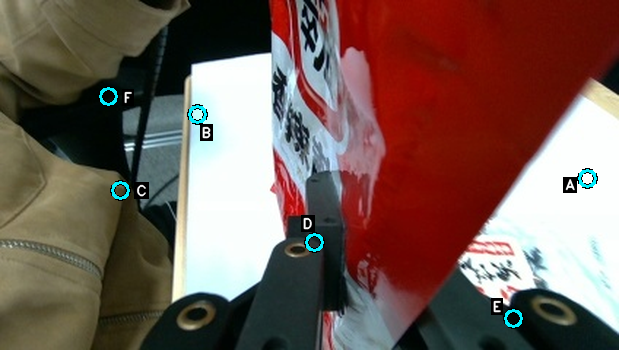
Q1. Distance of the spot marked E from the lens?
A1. 2.3 inches

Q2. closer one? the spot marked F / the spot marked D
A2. The spot marked D

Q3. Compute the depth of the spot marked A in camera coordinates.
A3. 12.7 inches

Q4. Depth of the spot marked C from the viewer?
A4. 12.1 inches

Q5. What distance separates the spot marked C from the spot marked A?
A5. 18.4 inches

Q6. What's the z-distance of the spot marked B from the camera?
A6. 16.3 inches

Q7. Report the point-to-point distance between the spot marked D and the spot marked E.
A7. 1.6 inches

